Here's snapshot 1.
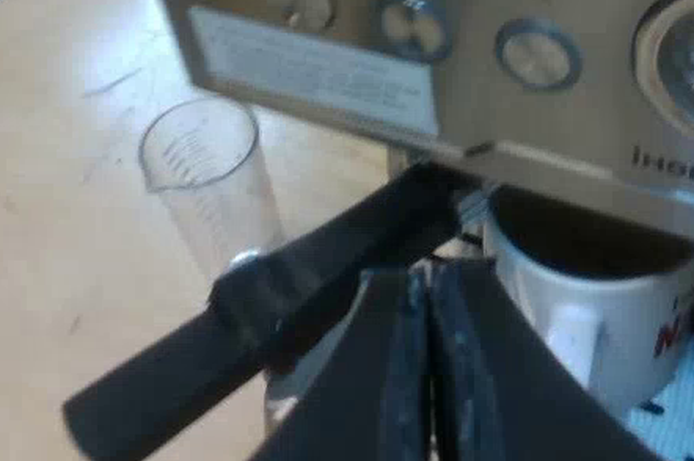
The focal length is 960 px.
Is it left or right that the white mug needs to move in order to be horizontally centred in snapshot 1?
left
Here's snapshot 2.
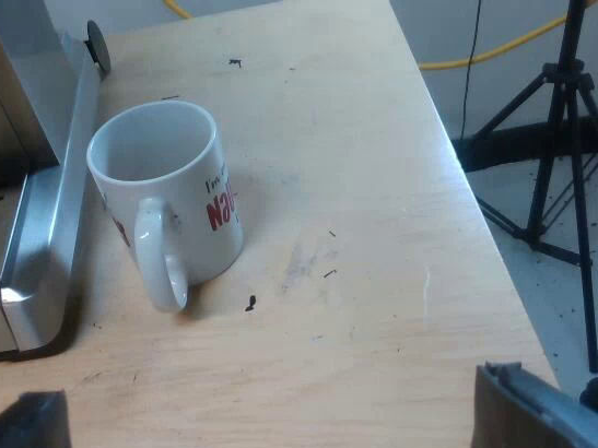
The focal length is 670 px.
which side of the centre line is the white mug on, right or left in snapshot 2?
left
